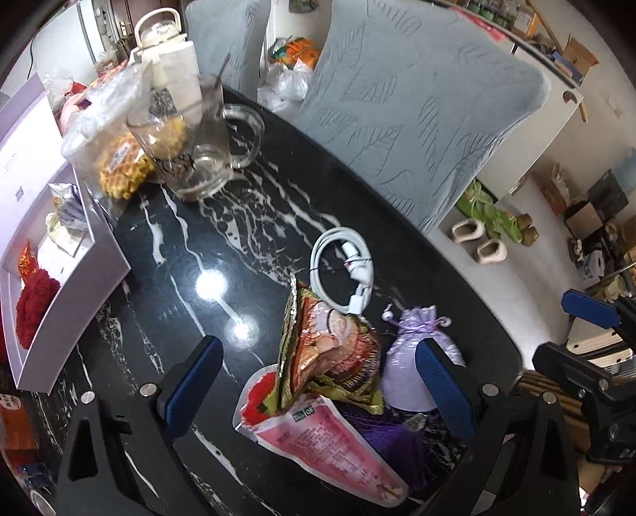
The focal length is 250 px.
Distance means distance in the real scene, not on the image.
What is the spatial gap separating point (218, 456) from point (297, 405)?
0.084 meters

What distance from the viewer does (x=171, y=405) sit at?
6.0 centimetres

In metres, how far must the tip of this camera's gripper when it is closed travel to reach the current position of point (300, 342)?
0.010

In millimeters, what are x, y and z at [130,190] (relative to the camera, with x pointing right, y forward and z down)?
(-208, 205, -88)

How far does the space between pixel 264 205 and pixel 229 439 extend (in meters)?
0.210

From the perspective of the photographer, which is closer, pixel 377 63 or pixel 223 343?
pixel 223 343

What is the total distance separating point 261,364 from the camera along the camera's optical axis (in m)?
0.172

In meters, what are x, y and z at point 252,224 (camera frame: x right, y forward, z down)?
(-0.059, 0.218, -0.041)

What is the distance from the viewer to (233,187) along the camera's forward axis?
0.233 meters

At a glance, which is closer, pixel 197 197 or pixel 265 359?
pixel 265 359

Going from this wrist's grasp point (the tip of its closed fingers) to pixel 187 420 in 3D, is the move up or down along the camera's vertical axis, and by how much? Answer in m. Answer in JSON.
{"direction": "down", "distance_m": 0.020}

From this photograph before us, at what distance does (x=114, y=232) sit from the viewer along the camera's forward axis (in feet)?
0.678

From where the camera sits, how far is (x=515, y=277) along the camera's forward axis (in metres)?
1.031

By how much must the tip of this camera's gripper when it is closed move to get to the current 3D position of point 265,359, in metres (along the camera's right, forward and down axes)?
(-0.038, 0.044, 0.034)

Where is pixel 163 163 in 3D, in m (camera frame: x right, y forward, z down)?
(-0.128, 0.161, -0.088)

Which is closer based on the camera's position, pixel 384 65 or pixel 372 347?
pixel 372 347

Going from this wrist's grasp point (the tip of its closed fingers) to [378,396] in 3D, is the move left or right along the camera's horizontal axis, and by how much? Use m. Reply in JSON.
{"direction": "right", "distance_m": 0.046}

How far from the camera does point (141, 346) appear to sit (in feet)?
0.548

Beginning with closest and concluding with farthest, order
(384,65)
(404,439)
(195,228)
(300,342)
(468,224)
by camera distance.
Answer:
(300,342)
(404,439)
(195,228)
(384,65)
(468,224)

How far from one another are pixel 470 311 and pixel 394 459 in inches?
5.96

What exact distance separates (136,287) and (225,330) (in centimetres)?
10.4

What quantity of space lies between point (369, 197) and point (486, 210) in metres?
1.352

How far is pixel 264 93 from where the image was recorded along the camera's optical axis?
1.395 metres

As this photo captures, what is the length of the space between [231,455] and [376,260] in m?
0.206

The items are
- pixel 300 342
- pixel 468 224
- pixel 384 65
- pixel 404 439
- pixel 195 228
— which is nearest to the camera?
pixel 300 342

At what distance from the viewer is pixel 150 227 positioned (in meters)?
0.211

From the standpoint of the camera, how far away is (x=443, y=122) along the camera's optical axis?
311mm
